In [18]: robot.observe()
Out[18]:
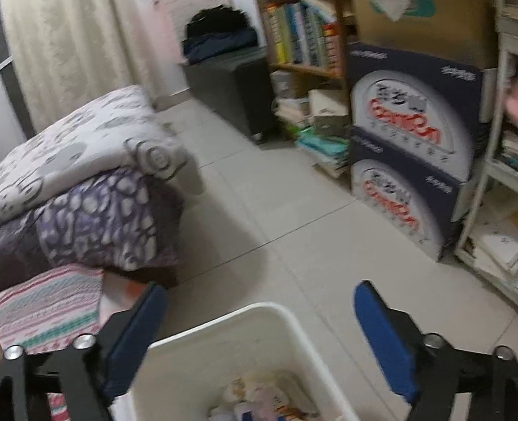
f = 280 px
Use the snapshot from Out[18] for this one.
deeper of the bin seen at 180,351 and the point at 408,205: point at 408,205
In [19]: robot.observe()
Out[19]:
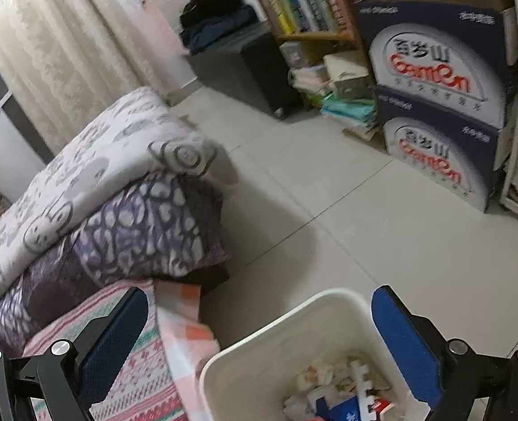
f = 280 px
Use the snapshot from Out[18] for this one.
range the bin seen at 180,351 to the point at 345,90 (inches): 28.0
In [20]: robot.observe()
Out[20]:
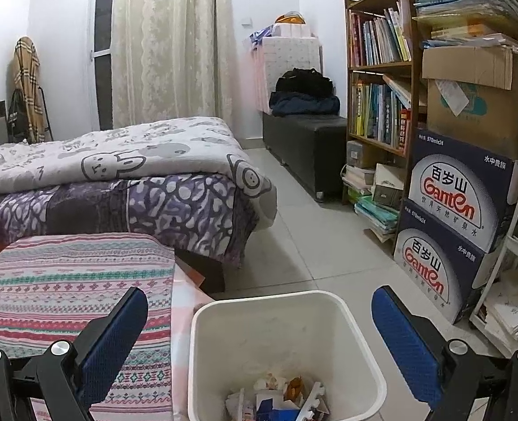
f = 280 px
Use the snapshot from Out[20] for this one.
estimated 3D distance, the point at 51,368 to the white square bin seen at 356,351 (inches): 14.2
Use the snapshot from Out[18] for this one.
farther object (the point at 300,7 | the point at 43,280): point at 300,7
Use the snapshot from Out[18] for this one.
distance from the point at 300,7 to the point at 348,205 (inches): 26.8
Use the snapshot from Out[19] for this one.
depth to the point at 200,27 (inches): 56.0
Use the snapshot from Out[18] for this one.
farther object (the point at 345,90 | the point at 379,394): point at 345,90
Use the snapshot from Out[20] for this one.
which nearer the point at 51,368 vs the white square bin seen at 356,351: point at 51,368
